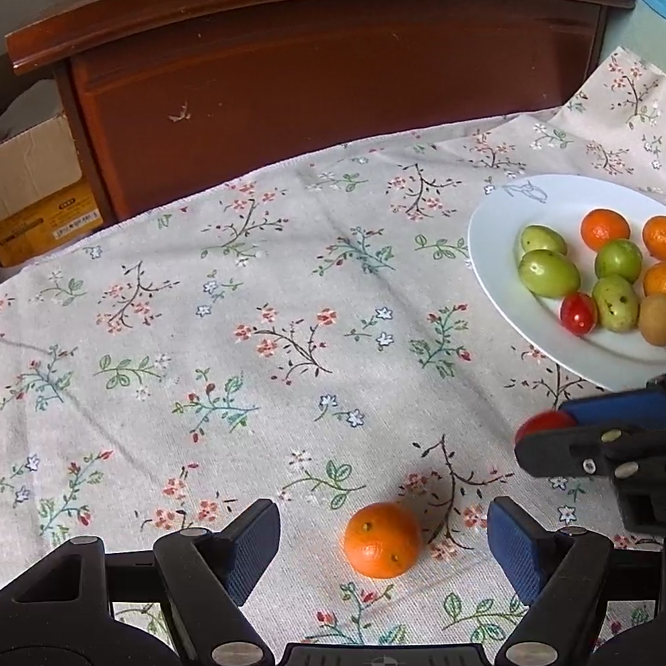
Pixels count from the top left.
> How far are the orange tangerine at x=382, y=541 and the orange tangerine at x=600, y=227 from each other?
23.8 cm
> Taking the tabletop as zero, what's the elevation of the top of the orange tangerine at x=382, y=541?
2.3 cm
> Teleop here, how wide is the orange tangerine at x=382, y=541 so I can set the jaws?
3.0 cm
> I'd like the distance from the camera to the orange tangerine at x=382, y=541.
17.8 cm
